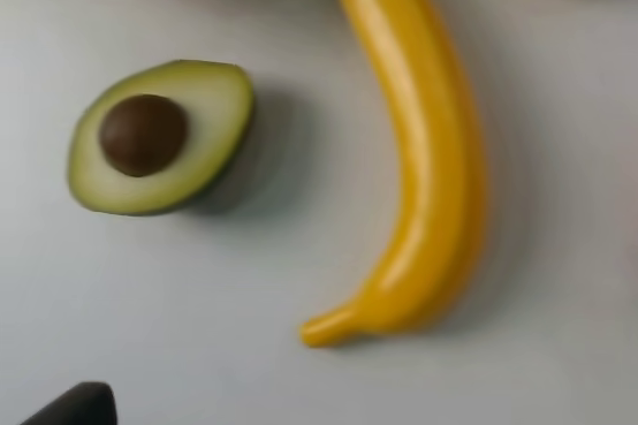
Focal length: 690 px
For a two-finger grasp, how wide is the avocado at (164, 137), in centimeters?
about 7.7 centimeters
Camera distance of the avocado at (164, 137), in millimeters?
about 296 millimeters
